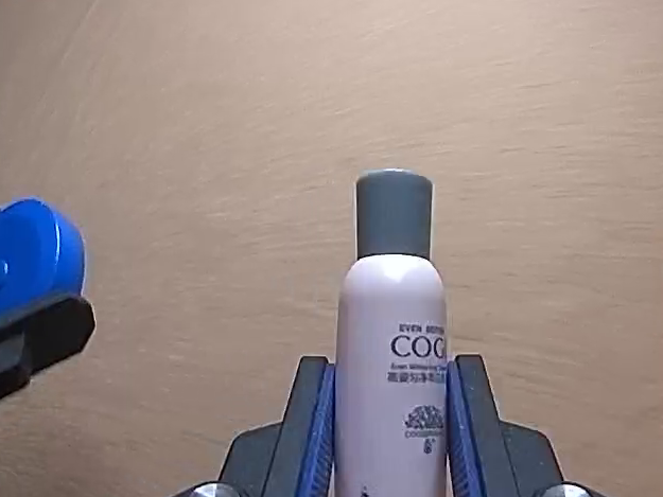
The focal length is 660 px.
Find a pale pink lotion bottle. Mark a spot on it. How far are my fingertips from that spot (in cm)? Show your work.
Where the fingertips would meet: at (394, 387), depth ≈ 12.9 cm
Pale pink lotion bottle: at (394, 354), depth ≈ 10.9 cm
Ahead = object depth − fingertip depth = 10.9 − 12.9 = -2.0 cm
Right of the fingertips ≈ 0.0 cm
Down from the fingertips ≈ -1.2 cm
Straight-line distance = √(ahead² + right² + down²) = √((-2.0)² + 0.0² + (-1.2)²) = 2.3 cm
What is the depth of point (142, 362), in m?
0.243
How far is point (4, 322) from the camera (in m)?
0.121
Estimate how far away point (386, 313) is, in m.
0.111
